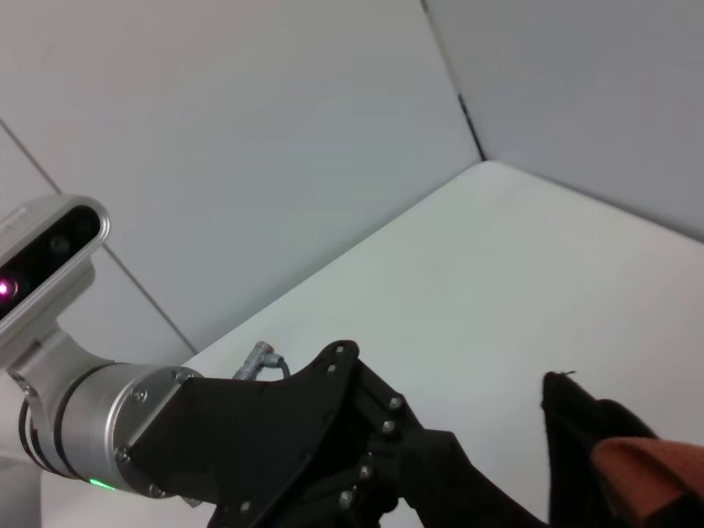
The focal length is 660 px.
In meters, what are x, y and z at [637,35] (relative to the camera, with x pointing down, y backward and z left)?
(-0.162, -0.473, -0.195)

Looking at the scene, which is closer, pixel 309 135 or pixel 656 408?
pixel 656 408

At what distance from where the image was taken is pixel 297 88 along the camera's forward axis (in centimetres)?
66.3

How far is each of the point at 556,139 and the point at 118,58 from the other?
403 mm

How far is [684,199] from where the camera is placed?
532 millimetres

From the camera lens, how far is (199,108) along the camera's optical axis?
2.064 feet

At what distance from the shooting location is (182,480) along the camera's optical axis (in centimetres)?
21.3

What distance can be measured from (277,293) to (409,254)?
0.532 ft

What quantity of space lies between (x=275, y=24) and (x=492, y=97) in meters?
0.23

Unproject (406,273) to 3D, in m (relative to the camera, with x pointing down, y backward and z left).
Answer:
(0.008, -0.663, -0.047)

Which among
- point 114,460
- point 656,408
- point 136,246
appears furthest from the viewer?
point 136,246

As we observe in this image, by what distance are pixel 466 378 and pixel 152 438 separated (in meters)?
0.33

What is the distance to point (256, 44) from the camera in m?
0.63

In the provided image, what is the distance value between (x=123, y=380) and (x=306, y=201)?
0.48m

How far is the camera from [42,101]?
0.57m

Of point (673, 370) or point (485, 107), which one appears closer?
point (673, 370)

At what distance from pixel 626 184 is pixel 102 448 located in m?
0.50

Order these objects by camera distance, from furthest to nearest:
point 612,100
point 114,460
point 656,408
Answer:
point 612,100, point 656,408, point 114,460

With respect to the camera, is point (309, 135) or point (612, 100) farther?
point (309, 135)

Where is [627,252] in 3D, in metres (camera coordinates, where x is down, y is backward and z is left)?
(-0.011, -0.555, -0.222)

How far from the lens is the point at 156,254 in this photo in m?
0.67

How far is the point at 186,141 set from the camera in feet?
2.09

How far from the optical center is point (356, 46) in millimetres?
673
